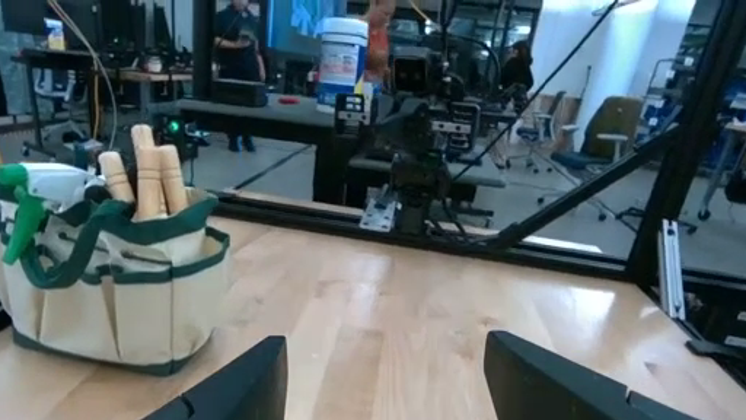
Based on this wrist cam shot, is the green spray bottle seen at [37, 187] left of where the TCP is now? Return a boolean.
True
